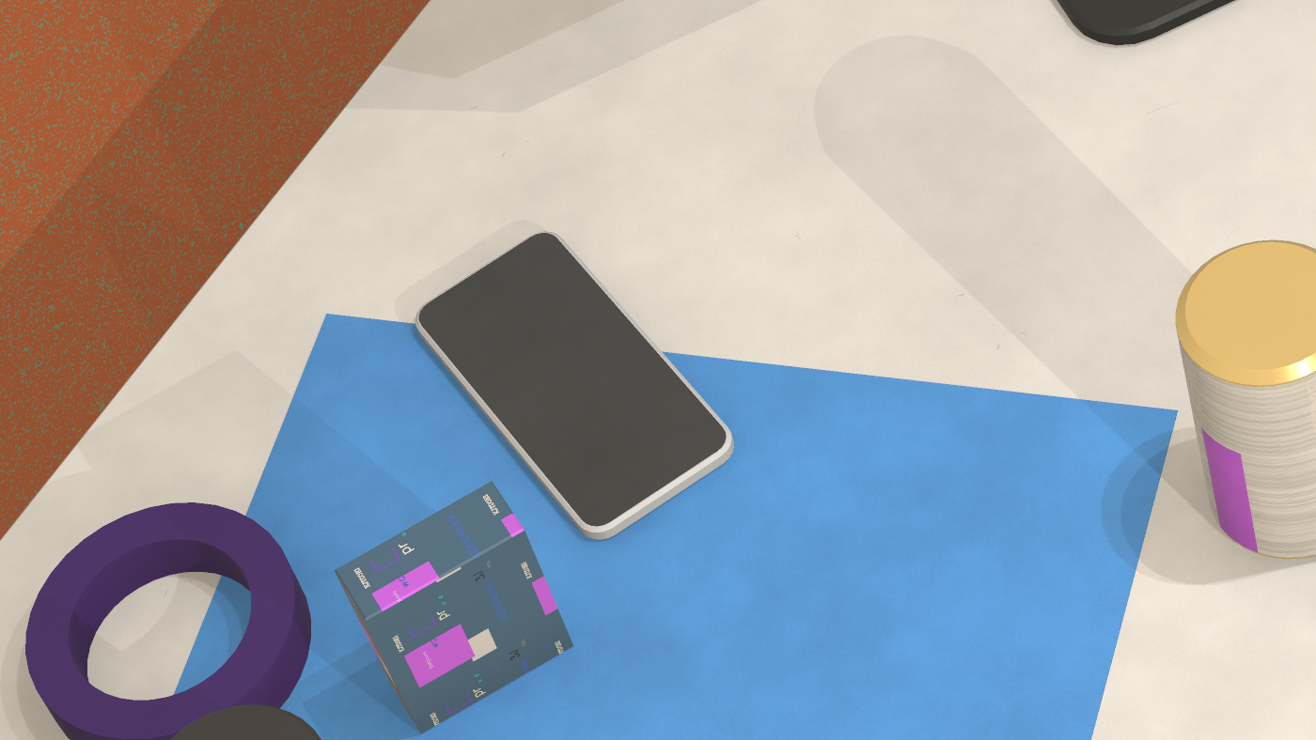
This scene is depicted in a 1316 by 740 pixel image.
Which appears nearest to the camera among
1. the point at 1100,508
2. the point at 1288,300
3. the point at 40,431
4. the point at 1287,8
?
the point at 1288,300

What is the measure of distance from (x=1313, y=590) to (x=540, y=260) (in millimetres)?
365

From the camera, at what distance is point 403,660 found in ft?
5.26

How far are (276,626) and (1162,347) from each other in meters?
0.37

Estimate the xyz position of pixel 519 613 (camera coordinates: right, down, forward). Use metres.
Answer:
(-0.053, 0.094, 1.618)

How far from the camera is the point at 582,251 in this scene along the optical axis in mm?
1768

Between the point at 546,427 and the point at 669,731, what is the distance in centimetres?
15.4

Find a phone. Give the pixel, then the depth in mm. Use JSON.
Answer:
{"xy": [574, 385], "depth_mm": 1716}

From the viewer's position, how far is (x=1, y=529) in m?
1.98

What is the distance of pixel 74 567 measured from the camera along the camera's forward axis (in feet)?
5.56

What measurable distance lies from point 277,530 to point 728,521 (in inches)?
7.43

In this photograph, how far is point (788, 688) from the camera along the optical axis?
5.304ft

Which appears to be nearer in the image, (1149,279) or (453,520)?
(453,520)

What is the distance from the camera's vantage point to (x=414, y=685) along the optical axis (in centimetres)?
161.6

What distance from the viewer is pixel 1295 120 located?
5.671ft

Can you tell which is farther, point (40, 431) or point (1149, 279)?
point (40, 431)

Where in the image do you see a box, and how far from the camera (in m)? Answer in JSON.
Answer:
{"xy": [455, 607], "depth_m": 1.596}

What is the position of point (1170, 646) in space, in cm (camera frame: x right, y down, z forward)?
(19.5, 10.5, 159.2)

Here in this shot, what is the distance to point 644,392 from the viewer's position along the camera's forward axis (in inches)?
67.16
